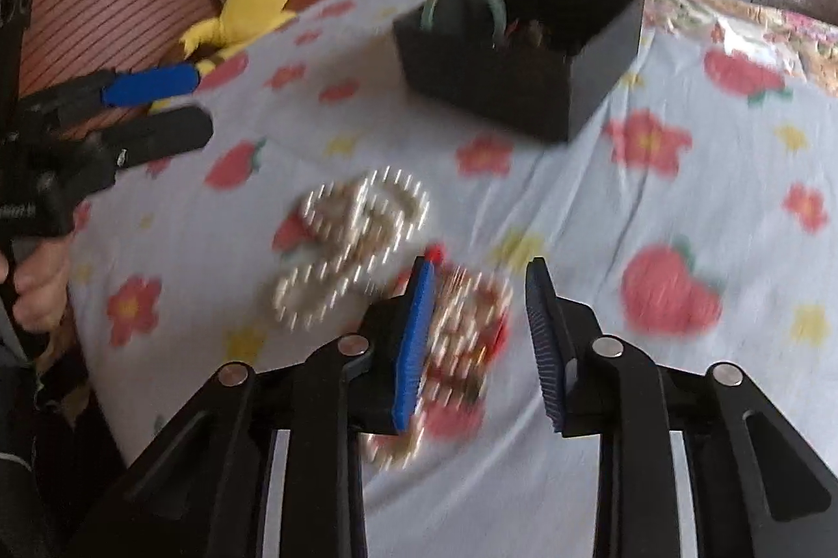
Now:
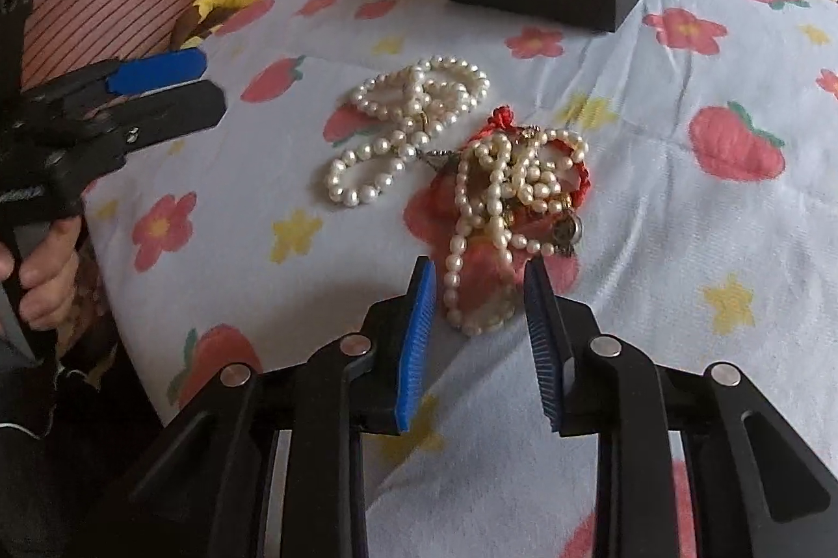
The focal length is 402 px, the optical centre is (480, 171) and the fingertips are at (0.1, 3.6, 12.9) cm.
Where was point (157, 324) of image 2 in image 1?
[130, 402]
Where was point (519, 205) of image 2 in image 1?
[431, 361]
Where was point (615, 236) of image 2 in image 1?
[523, 390]
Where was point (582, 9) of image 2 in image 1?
[536, 121]
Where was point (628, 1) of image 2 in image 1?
[587, 108]
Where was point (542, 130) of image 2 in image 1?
[470, 273]
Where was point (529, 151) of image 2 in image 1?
[453, 297]
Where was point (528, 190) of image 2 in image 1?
[444, 343]
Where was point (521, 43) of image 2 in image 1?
[470, 157]
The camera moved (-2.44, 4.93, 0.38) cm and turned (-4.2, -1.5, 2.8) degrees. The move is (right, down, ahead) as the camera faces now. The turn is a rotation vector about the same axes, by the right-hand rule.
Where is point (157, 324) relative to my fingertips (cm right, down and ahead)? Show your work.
Match in image 1: (130, 402)
Lens distortion: too large to triangulate
Depth by eye ≈ 13.2 cm
Right of the camera ≈ -15.2 cm
Down from the camera ≈ 7.2 cm
Offset = (right, down, depth) - fingertips = (-15.2, 7.2, 13.2) - (0.1, 3.6, 12.9) = (-15.3, 3.6, 0.3) cm
Between the fingers? no
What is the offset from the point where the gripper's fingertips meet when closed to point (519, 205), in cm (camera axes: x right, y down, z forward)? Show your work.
Match in image 1: (431, 361)
Lens distortion: too large to triangulate
Depth by eye ≈ 14.3 cm
Right of the camera = (x - centre x) · depth / focal length = (519 - 480) · 14.3 / 402 = 1.4 cm
Down from the camera = (y - centre y) · depth / focal length = (205 - 171) · 14.3 / 402 = 1.2 cm
Offset = (right, down, depth) - fingertips = (1.4, 1.2, 14.3) - (0.1, 3.6, 12.9) = (1.3, -2.4, 1.4) cm
Between the fingers? no
